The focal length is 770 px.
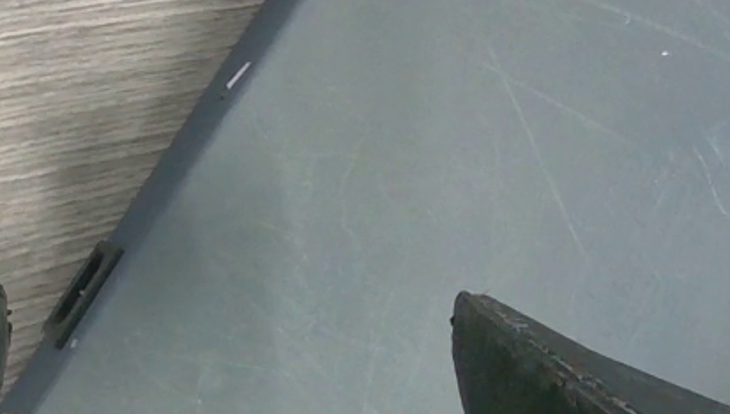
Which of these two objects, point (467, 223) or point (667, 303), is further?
point (667, 303)

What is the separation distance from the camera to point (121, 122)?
22.6 cm

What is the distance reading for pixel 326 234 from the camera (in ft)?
0.71

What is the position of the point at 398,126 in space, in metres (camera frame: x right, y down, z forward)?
(0.009, -0.023, 0.226)

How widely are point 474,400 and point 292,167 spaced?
0.302 ft

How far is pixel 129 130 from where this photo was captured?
228mm

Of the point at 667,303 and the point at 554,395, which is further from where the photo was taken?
the point at 667,303

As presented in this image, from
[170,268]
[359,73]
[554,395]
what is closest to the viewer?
[554,395]

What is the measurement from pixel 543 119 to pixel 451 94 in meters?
0.04

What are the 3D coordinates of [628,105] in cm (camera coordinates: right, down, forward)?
(8.6, -3.4, 27.1)

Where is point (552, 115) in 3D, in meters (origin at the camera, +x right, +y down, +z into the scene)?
(0.058, -0.029, 0.255)

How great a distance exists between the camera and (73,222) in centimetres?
22.1

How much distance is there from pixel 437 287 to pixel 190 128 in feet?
0.29

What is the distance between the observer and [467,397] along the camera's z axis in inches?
5.68

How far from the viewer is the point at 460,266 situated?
0.24 metres

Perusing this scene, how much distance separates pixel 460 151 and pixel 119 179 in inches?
4.10

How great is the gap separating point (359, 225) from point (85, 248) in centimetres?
8.3

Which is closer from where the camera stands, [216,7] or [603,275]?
[216,7]

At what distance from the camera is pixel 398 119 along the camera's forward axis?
0.740 feet

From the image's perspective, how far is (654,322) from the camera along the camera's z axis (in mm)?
285

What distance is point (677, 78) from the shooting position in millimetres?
282

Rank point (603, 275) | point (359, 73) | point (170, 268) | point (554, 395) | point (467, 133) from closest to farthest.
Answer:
point (554, 395), point (170, 268), point (359, 73), point (467, 133), point (603, 275)

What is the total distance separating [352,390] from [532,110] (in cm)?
10.3
